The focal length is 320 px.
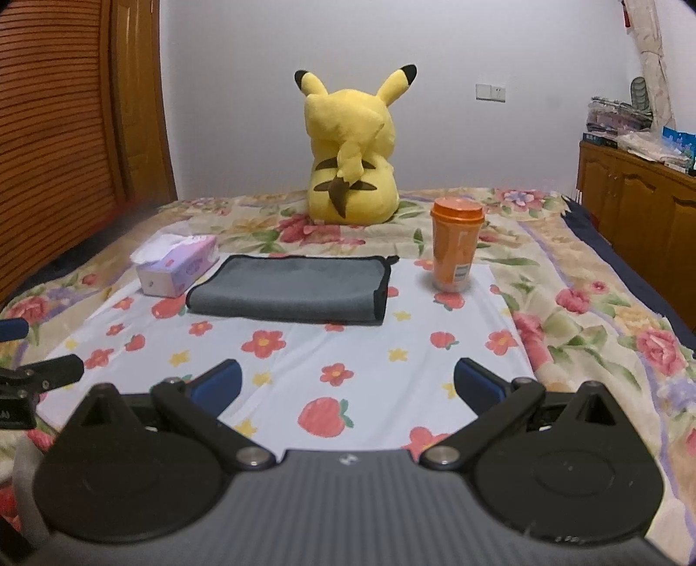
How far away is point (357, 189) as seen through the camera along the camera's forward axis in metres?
0.754

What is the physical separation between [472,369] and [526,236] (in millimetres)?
739

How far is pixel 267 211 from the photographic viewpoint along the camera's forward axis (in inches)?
38.52

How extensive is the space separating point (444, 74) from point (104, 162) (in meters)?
1.614

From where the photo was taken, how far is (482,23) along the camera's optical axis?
46.71 inches

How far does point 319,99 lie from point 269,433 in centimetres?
71.3

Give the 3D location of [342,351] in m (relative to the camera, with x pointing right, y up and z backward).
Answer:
(-0.011, -0.078, -0.379)

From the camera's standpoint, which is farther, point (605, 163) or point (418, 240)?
point (605, 163)

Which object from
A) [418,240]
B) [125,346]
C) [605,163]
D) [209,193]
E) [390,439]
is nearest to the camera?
[390,439]

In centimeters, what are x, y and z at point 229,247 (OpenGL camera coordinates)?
(-29.5, 9.4, -73.8)

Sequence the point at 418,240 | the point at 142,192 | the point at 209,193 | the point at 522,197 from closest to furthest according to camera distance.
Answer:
1. the point at 418,240
2. the point at 522,197
3. the point at 142,192
4. the point at 209,193

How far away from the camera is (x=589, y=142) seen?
130.5 centimetres

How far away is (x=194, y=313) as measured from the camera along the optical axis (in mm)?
456

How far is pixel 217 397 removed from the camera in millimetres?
105

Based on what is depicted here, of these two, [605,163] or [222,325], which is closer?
[222,325]

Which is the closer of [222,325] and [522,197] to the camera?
[222,325]

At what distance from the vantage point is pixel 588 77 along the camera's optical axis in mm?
1171

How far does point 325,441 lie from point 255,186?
1.837 meters

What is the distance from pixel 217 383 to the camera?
10.5 cm

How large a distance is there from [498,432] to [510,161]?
6.185 ft

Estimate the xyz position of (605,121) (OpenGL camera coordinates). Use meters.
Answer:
(1.348, 0.871, -1.132)

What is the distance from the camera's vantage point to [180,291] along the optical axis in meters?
0.505

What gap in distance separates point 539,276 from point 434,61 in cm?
142.3
